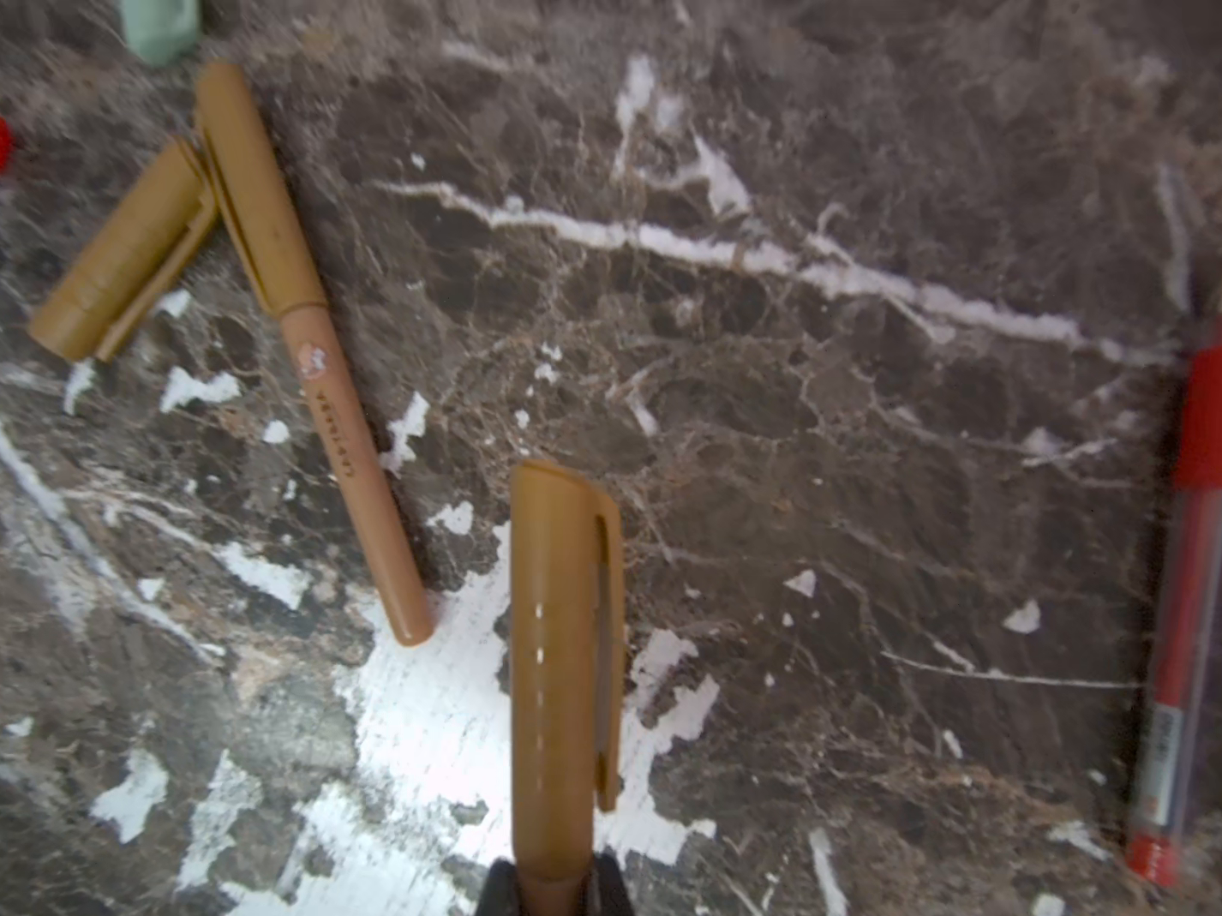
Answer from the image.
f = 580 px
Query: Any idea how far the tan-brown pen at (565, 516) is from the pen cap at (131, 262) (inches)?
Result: 5.2 inches.
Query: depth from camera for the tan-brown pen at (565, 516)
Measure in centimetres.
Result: 8.2 centimetres.
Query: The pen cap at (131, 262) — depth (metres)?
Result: 0.141 metres.
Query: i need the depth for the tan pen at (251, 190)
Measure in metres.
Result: 0.136 metres.
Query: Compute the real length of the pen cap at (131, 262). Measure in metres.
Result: 0.056 metres.
